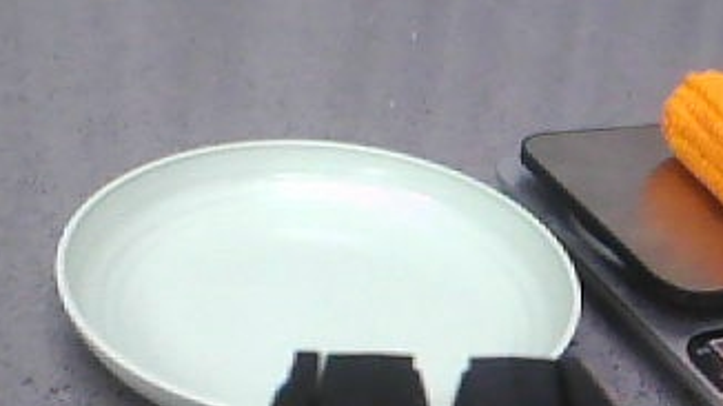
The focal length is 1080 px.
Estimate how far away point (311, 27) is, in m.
0.73
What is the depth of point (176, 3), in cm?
73.7
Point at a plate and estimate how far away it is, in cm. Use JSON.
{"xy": [225, 260], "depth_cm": 45.1}
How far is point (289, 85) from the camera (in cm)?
64.0
